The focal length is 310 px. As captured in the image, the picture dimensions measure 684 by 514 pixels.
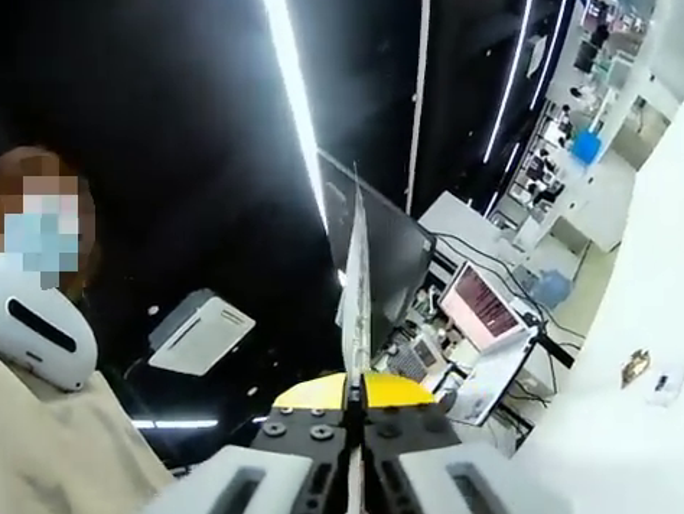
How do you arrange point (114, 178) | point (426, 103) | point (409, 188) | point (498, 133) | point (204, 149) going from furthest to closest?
point (498, 133), point (409, 188), point (426, 103), point (204, 149), point (114, 178)

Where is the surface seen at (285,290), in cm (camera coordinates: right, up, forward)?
(-66.2, -39.6, 347.4)

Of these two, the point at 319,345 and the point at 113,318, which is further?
the point at 319,345

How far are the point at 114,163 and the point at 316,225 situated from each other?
2.073 metres

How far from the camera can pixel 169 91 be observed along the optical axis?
1.389 metres

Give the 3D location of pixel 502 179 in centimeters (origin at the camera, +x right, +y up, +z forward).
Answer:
(328.6, 155.5, 544.5)

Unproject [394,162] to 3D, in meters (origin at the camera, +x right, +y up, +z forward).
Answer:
(0.619, 1.117, 3.431)

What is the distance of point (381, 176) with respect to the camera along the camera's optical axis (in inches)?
136.17

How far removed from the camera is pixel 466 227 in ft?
14.638

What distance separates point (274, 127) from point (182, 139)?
0.701 metres

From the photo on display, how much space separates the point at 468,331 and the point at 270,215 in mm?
2118

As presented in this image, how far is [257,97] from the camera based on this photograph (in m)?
1.804

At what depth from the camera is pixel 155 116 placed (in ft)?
4.693

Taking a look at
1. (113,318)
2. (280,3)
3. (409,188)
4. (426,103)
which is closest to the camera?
(280,3)

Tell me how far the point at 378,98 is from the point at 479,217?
278.8 cm

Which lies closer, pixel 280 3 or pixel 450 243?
pixel 280 3

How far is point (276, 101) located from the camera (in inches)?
75.48

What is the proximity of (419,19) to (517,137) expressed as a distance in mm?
4279

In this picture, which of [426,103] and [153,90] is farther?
[426,103]

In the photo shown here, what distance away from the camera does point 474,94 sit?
3483 millimetres

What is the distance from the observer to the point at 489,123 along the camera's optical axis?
4.308 meters

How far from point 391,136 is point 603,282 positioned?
2.621 m

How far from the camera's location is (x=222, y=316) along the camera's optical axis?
262.8 cm
